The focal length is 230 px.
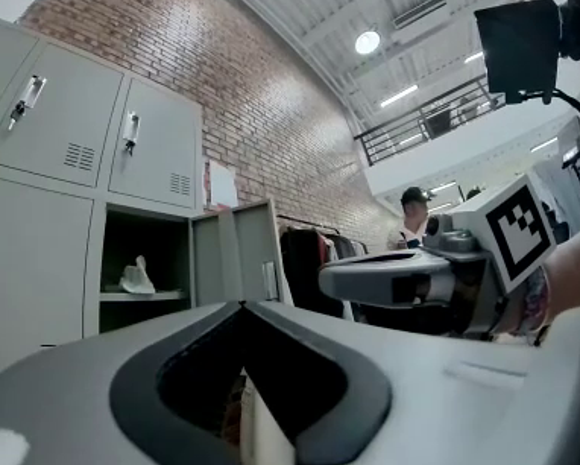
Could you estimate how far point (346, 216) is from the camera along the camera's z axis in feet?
10.575

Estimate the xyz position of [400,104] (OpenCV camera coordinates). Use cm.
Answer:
(291.0, -309.0, 514.7)

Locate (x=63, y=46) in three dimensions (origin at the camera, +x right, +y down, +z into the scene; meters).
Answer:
(-0.621, -0.517, 0.310)

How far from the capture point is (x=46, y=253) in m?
0.295

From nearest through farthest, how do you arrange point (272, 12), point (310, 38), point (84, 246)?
1. point (84, 246)
2. point (272, 12)
3. point (310, 38)

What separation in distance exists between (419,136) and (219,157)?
5164 millimetres

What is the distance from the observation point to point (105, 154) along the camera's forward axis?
428 mm

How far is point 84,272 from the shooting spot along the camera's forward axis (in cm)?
35.8

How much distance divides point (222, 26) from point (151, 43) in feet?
4.285

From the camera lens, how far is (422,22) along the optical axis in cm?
360.7

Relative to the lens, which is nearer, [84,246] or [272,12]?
[84,246]

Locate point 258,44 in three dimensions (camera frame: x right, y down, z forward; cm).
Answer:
(-31.1, -250.8, 245.1)

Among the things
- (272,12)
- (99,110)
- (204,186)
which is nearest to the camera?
(99,110)

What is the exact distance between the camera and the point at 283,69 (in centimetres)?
287.8

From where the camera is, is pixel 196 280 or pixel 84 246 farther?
pixel 196 280

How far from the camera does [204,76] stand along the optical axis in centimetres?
141.1

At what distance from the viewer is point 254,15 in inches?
107.87

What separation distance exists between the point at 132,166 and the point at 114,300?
346mm

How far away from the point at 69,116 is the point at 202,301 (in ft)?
1.971

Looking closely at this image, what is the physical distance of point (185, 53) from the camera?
1288 millimetres

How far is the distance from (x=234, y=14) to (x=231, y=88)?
5.672 feet

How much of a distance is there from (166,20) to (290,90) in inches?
76.82

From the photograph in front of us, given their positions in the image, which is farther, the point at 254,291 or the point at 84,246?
the point at 254,291
